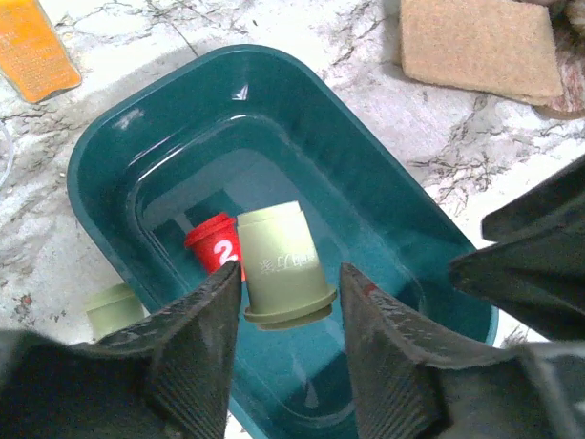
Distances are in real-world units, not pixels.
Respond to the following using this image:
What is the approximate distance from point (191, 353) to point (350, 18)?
0.343 m

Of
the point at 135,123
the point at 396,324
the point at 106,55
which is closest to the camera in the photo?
the point at 396,324

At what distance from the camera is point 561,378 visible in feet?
0.106

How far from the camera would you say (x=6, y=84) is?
271 mm

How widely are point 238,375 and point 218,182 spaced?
0.133m

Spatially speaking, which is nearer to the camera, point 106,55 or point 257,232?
point 257,232

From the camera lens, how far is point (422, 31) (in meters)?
0.330

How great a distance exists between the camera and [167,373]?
0.078 metres

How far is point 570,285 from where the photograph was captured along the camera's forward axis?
15.0cm

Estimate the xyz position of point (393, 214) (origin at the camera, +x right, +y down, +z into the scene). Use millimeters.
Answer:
(70, -4, 259)

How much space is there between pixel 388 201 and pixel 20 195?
250 mm

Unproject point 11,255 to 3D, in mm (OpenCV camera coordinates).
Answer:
(-181, 23, 240)

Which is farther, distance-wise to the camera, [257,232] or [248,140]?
[248,140]

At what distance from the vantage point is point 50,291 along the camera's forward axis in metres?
0.238

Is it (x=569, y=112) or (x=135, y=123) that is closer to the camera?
(x=135, y=123)

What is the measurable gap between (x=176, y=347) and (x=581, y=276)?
0.155 meters

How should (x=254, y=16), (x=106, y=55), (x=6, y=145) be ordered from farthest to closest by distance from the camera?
(x=254, y=16) → (x=106, y=55) → (x=6, y=145)

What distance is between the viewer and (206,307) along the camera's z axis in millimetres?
106

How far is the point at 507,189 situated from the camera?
0.323m

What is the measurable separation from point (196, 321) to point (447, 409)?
64 millimetres

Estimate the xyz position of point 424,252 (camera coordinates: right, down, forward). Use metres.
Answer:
(0.092, 0.023, 0.258)

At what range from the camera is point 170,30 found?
0.309 m

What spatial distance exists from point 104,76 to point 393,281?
0.882ft
